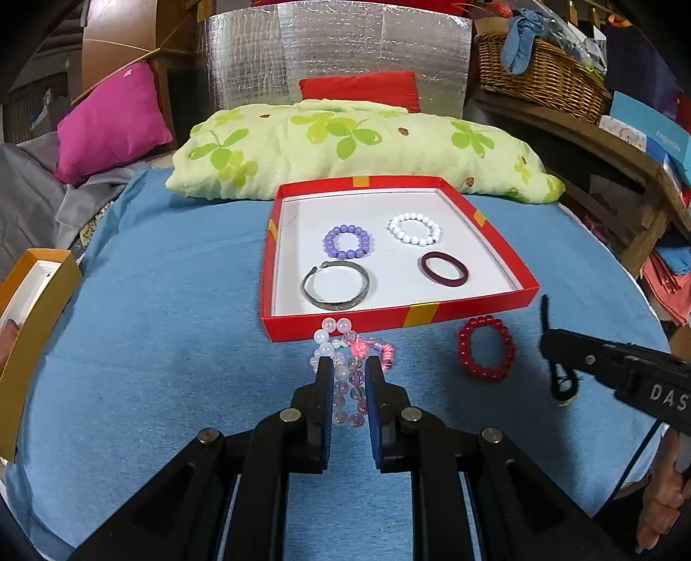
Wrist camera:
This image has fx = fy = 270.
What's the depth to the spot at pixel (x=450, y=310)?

Depth: 21.3 cm.

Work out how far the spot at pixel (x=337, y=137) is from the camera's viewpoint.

It's 36.7 cm away.

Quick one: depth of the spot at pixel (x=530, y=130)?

Approximately 70.5 cm.

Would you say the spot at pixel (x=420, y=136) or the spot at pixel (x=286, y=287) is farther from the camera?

The spot at pixel (x=420, y=136) is farther.

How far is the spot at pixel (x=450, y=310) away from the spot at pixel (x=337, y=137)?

Around 32.2 cm.

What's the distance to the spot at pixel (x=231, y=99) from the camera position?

Depth: 72.4 cm.

